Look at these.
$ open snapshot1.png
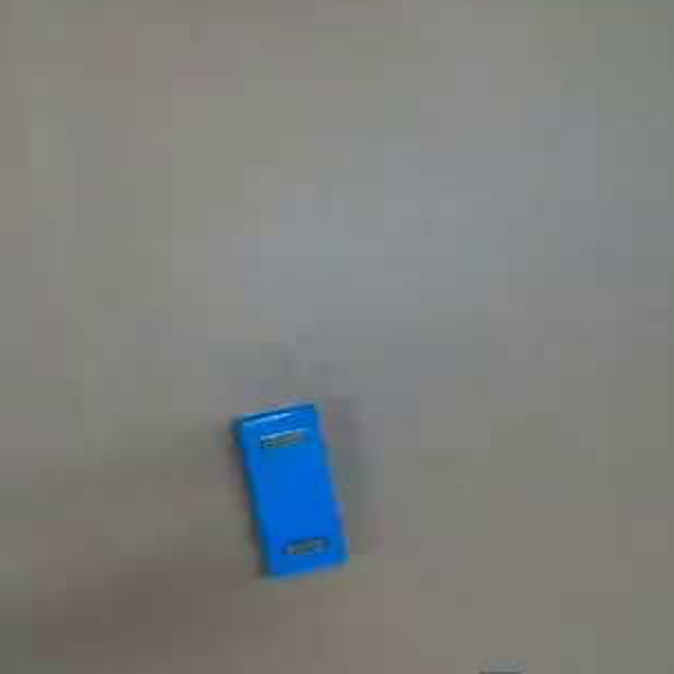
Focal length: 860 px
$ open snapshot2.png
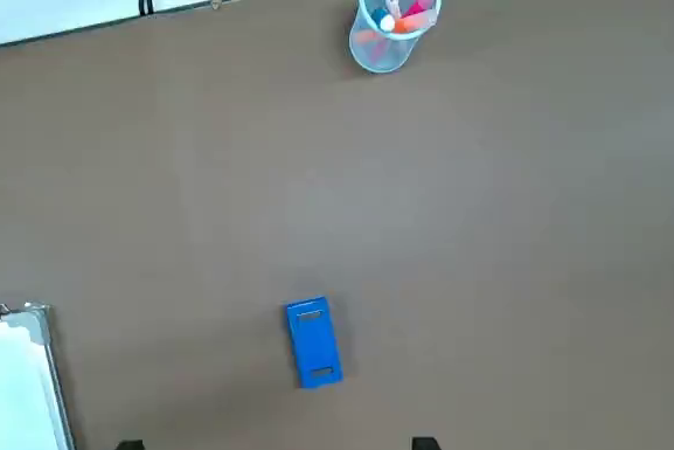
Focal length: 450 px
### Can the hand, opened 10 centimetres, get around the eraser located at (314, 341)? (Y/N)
Y

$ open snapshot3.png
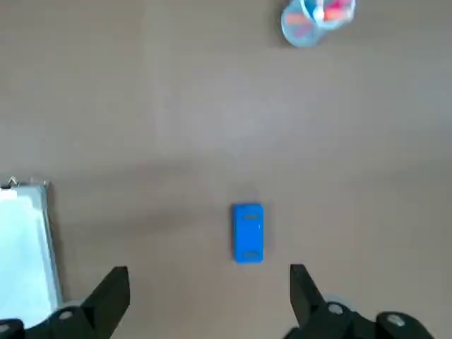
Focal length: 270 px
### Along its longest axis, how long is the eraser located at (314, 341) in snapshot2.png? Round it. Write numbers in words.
eleven centimetres

